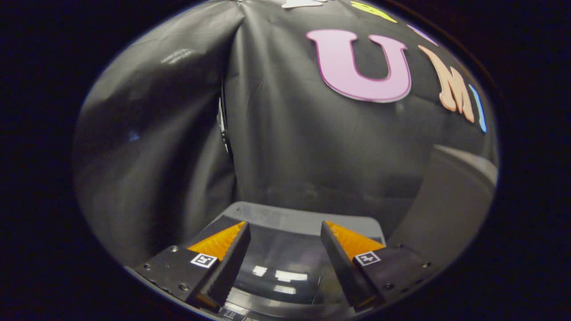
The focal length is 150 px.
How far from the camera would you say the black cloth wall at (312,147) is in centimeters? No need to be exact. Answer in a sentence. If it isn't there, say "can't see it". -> The camera sees the black cloth wall at (312,147) at a depth of 30 cm.
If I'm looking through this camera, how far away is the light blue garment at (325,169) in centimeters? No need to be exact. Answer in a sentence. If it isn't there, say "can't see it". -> can't see it
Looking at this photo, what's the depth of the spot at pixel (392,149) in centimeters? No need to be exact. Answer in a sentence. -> Measured from the camera, the spot at pixel (392,149) is 25 cm away.
